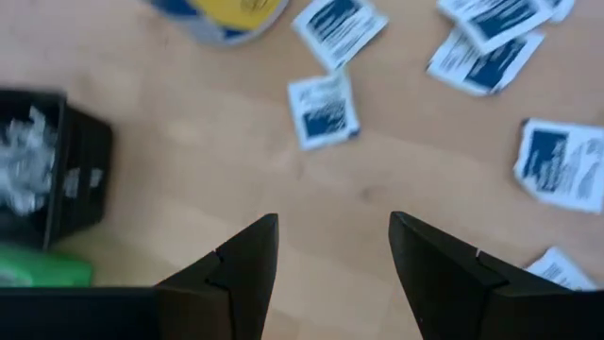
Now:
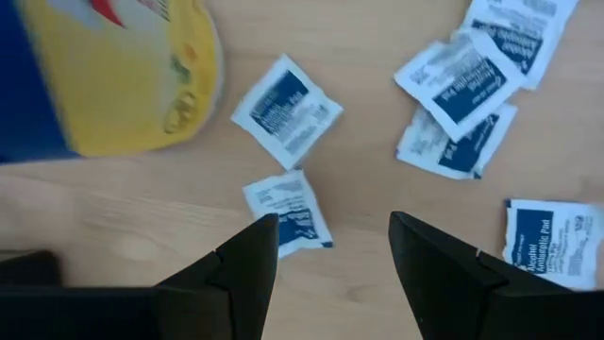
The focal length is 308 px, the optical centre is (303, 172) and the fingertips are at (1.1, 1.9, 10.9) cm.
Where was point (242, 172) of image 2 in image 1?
[289, 73]
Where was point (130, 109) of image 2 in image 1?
out of view
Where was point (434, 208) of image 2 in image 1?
[455, 121]
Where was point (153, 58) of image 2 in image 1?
out of view
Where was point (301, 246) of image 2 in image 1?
[328, 141]
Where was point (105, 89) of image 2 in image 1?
out of view
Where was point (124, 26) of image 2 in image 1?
out of view
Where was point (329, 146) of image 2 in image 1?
[371, 56]
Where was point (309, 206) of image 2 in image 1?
[343, 100]
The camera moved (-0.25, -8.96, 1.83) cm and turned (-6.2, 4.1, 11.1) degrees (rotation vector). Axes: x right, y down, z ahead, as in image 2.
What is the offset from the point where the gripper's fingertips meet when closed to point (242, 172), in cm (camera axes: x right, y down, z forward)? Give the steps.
Match in image 1: (289, 73)
Lens distortion: small
With the camera's turn undone = (289, 73) rotated by (6.2, -4.1, -11.1) degrees = (243, 41)
Shift in y = 41 - 172 = -131 px
Pixels from centre = 41 - 172 = -131 px
Depth = (focal length × move down - pixels from centre × move ahead) / shift = (308 × (-8.96) - (-131) × 1.83) / (-131) = (-2759.68 - (-239.73)) / (-131) = -2519.95 / (-131) = 19.2 cm
Right of the camera = (x - centre x) × depth / focal length = (242 - 303) × 19.2 / 308 = -3.8 cm
Down from the camera = (y - centre y) × depth / focal length = (172 - 172) × 19.2 / 308 = 0.0 cm
From the fingertips = (right, down, depth) - fingertips = (-3.8, 0.0, 19.2) - (1.1, 1.9, 10.9) = (-4.9, -1.9, 8.3) cm
Between the fingers? no
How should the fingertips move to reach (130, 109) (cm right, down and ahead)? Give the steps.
Match in image 1: out of view, so can't triangulate
Depth ≈ 11.7 cm
Right of the camera = (x - centre x) × depth / focal length = (130 - 303) × 11.7 / 308 = -6.6 cm
Down from the camera = (y - centre y) × depth / focal length = (109 - 172) × 11.7 / 308 = -2.4 cm
From the fingertips = (right, down, depth) - fingertips = (-6.6, -2.4, 11.7) - (1.1, 1.9, 10.9) = (-7.7, -4.3, 0.8) cm
Between the fingers? no
